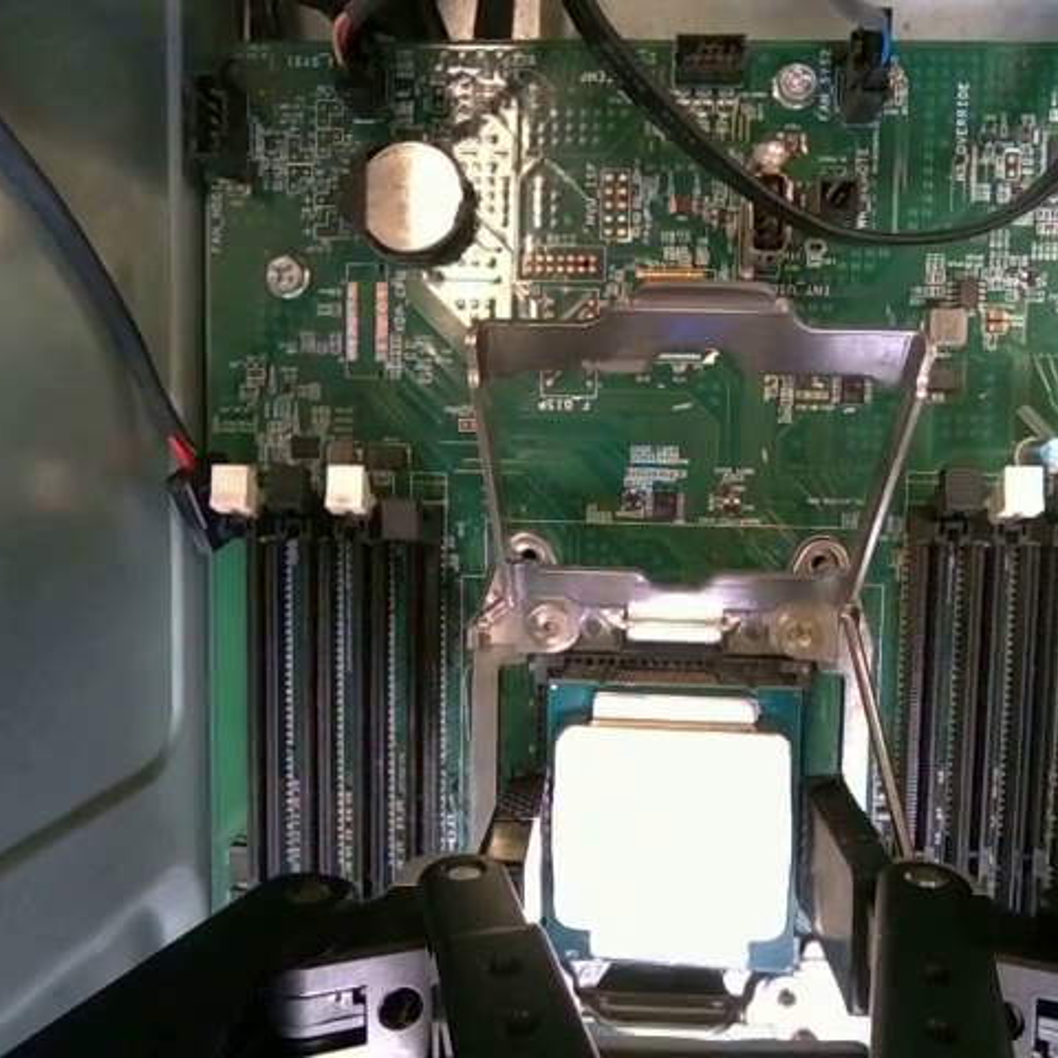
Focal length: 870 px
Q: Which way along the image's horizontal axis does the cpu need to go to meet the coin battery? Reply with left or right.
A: left
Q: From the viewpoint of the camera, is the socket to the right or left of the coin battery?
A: right
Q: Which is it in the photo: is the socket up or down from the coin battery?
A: down
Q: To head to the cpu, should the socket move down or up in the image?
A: down
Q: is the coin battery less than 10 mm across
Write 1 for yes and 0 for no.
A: 0
